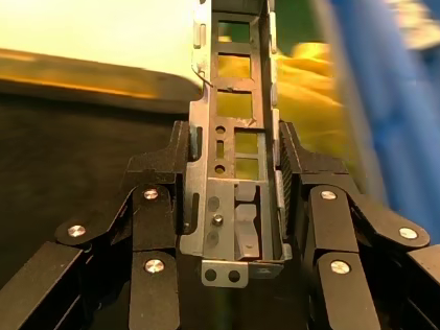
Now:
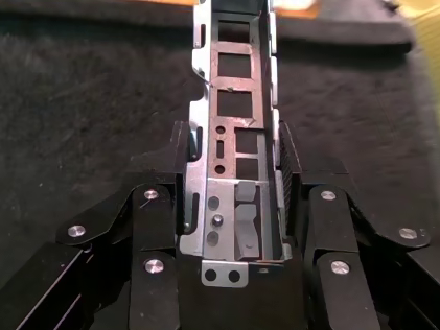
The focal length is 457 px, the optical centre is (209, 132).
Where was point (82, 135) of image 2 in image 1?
[13, 161]
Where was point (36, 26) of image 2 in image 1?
out of view
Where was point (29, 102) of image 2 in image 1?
out of view
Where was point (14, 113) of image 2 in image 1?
out of view
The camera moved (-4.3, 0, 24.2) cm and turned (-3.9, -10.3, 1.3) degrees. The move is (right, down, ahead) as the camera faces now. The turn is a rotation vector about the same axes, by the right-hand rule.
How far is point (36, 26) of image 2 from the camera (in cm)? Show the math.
Same point in image 1: out of view, so can't triangulate
Estimated depth: about 28.5 cm
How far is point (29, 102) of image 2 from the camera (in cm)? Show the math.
Same point in image 1: out of view, so can't triangulate
Estimated depth: about 25.7 cm
